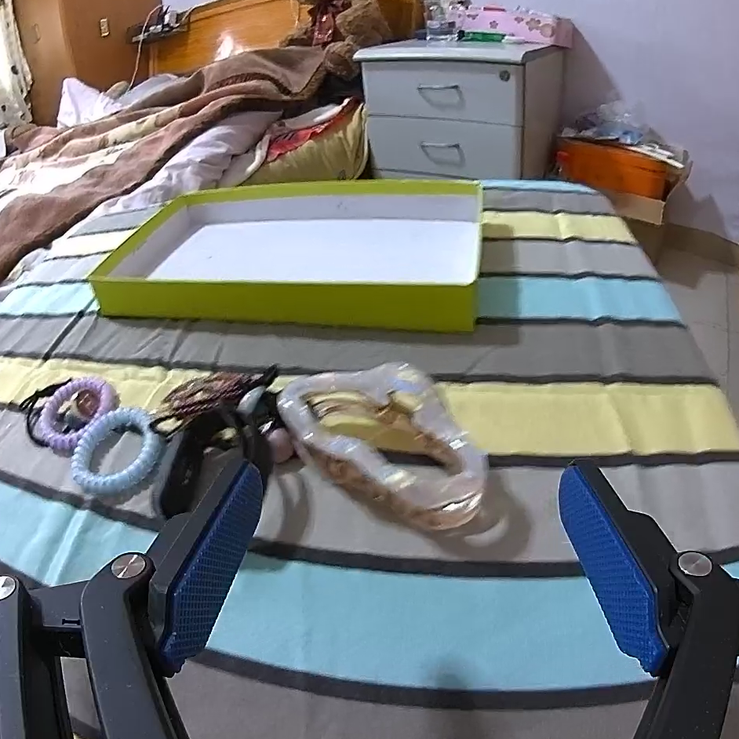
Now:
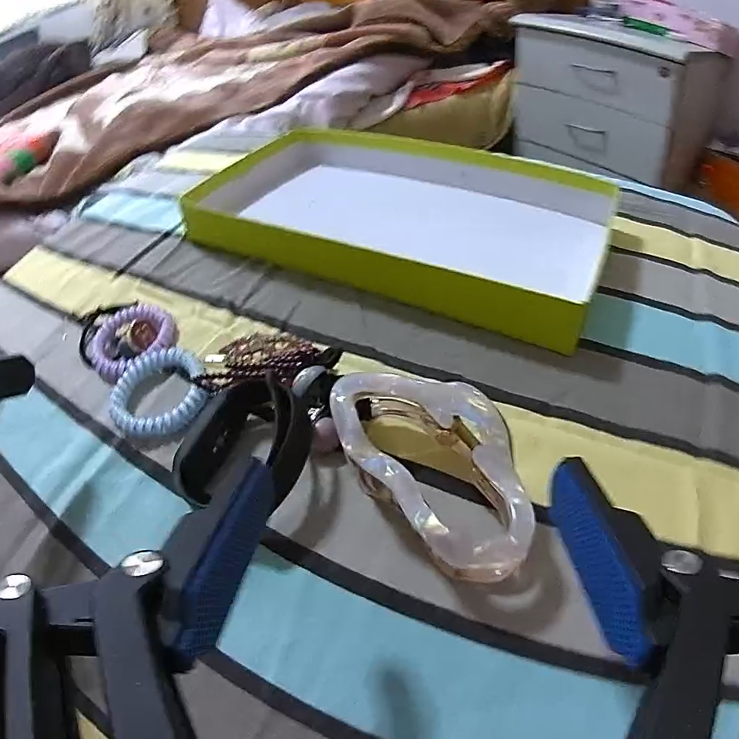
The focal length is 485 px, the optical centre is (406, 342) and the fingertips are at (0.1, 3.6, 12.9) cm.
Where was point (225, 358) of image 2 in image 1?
[170, 405]
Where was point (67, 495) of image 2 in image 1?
[55, 565]
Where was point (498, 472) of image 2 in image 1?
[440, 426]
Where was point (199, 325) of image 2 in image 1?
[136, 385]
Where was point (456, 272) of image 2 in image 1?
[356, 283]
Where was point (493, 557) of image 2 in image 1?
[457, 492]
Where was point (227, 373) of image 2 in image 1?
[178, 414]
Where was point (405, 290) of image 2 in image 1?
[313, 313]
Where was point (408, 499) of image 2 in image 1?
[371, 465]
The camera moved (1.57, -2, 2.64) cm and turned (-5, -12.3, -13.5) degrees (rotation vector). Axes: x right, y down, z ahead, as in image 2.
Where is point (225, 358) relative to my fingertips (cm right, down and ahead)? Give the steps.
Match in image 1: (170, 405)
Lens distortion: too large to triangulate
Depth ~ 22.9 cm
Right of the camera ~ -9.0 cm
Down from the camera ~ 0.8 cm
Offset = (right, down, depth) - fingertips = (-9.0, 0.8, 22.9) - (0.1, 3.6, 12.9) = (-9.1, -2.8, 10.0) cm
Between the fingers? no
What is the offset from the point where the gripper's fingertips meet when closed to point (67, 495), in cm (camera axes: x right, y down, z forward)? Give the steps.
Match in image 1: (55, 565)
Lens distortion: too large to triangulate
Depth ~ 17.6 cm
Right of the camera ~ -15.7 cm
Down from the camera ~ 7.1 cm
Offset = (right, down, depth) - fingertips = (-15.7, 7.1, 17.6) - (0.1, 3.6, 12.9) = (-15.8, 3.5, 4.7) cm
Between the fingers? no
